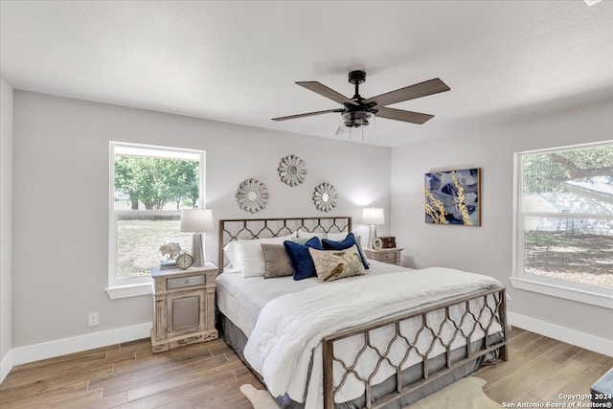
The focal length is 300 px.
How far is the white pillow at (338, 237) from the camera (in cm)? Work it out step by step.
Endpoints: (325, 237), (346, 236)
Real span ≈ 27.3 cm
Span in pixels = √((346 - 325)² + (237 - 236)²) = 21 px
Distance from the camera = focal length · real span / span in pixels = 300 · 27.3 / 21 = 390.0 cm
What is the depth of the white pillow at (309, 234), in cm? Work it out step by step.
Endpoints: (296, 233), (325, 236)
Real span ≈ 37.6 cm
Span in pixels = √((325 - 296)² + (236 - 233)²) = 29 px
Distance from the camera = focal length · real span / span in pixels = 300 · 37.6 / 29 = 389.0 cm
